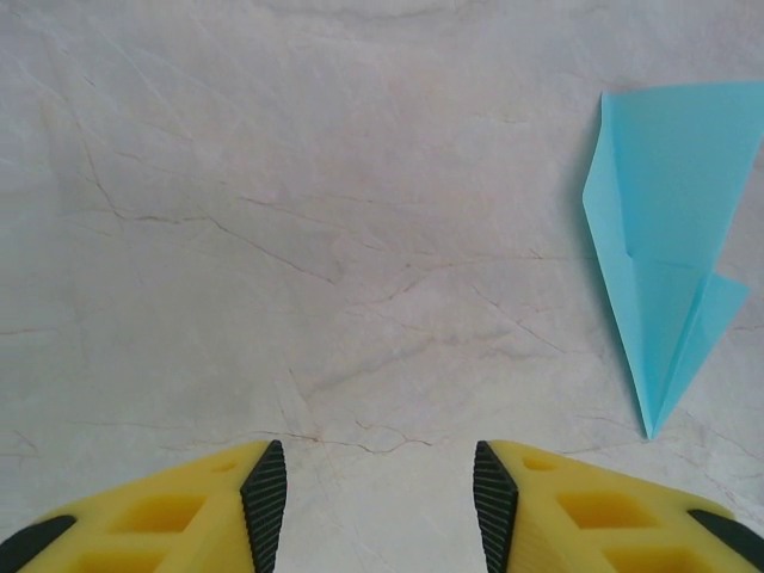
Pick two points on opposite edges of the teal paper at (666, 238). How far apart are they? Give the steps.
True span ~ 18.7 cm
Edge pixels: (647, 434), (681, 86)
Span in pixels = sqrt((681 - 647)**2 + (434 - 86)**2) = 350 px
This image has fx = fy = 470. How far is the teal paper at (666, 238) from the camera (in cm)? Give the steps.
Depth = focal length * true span / span in pixels = 470 * 18.7 / 350 = 25.1 cm
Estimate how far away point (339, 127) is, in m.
0.229
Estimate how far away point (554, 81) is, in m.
0.283
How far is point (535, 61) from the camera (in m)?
0.282
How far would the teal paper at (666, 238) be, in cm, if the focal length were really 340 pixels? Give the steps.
Depth = focal length * true span / span in pixels = 340 * 18.7 / 350 = 18.2 cm
